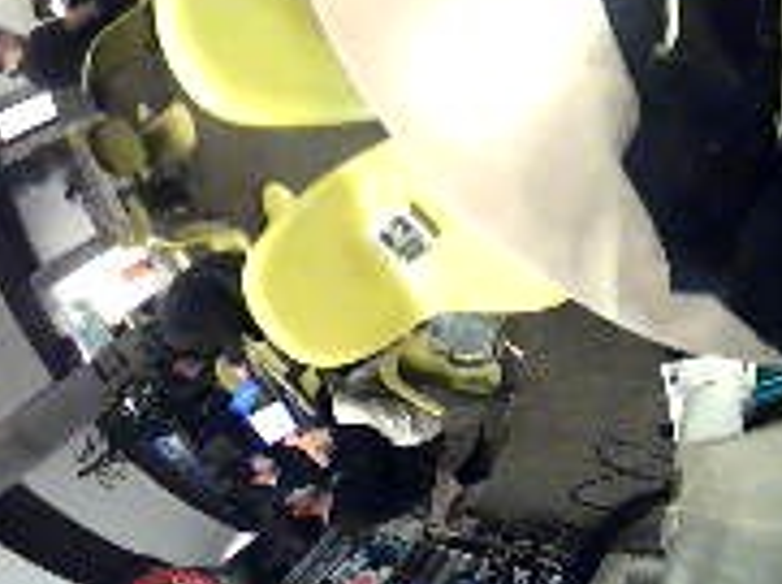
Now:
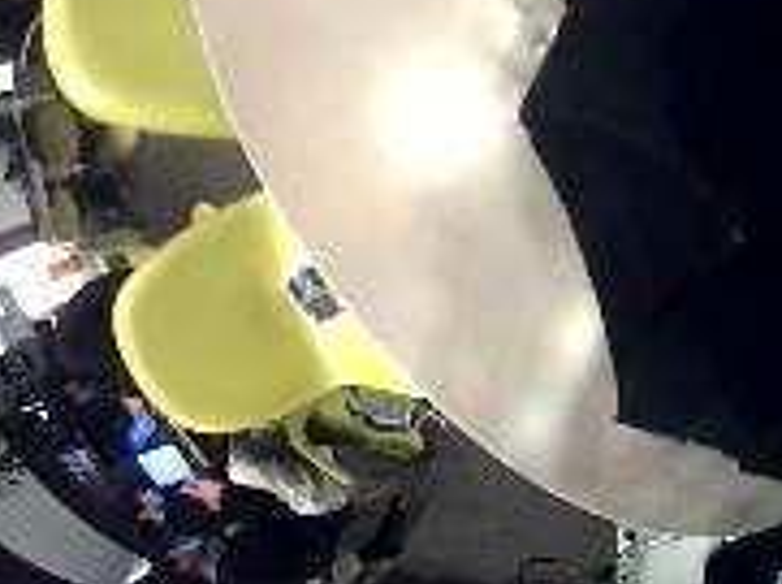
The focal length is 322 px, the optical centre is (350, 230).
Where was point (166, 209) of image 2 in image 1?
[238, 196]
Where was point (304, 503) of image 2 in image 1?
[404, 436]
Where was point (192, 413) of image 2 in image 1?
[315, 350]
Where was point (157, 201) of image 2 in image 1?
[227, 190]
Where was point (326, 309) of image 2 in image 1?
[414, 250]
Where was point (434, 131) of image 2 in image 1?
[506, 107]
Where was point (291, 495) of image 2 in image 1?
[392, 429]
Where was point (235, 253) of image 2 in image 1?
[336, 212]
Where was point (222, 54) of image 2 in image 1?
[366, 70]
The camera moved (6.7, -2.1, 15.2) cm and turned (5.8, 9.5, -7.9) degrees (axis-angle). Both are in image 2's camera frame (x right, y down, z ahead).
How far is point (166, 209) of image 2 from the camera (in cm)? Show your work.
Same point in image 1: (238, 196)
Lens distortion: too large to triangulate
Depth by eye: about 210.4 cm
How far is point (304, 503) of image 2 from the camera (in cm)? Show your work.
Same point in image 1: (404, 436)
Lens distortion: too large to triangulate
Depth by eye: about 87.0 cm
